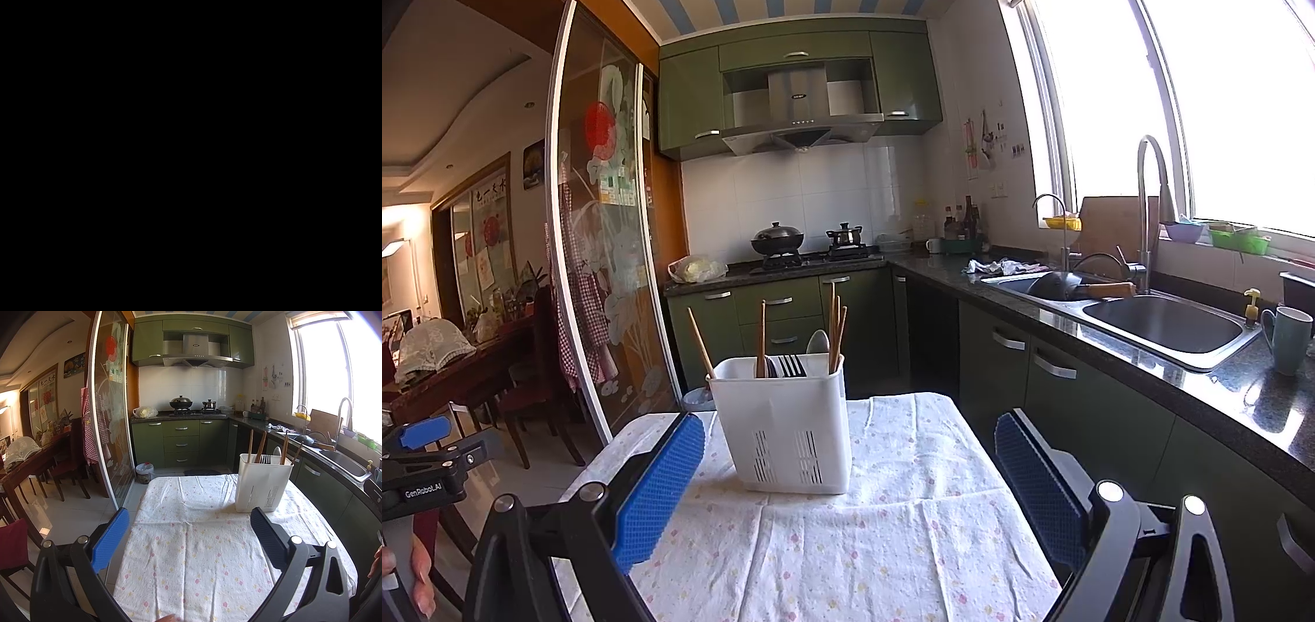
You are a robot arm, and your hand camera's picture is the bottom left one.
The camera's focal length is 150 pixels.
Report the depth value at the white utensil holder located at (261,484). (Unit: centimeters)
Around 34.3 centimetres.

Tell me if the floral tablecloth located at (191,550) is nearer to the camera than 54 centimetres.
yes

how much further is the surface at (171,371) than the surface at (86,526) from the cam
(Unit: centimeters)
Around 82.4 centimetres, I think.

what is distance of the surface at (219,347) to the camera
(Unit: centimeters)
Looks like 178.0 centimetres.

the surface at (138,404) further from lens than the surface at (233,506)
yes

If you measured straight from the white utensil holder located at (261,484) to the floral tablecloth located at (191,550) with a ruler, what would you get? (Unit: centimeters)
I get 23.5 centimetres.

how far away is the surface at (143,567) from the camera in this shot
(Unit: centimeters)
Close to 24.5 centimetres.

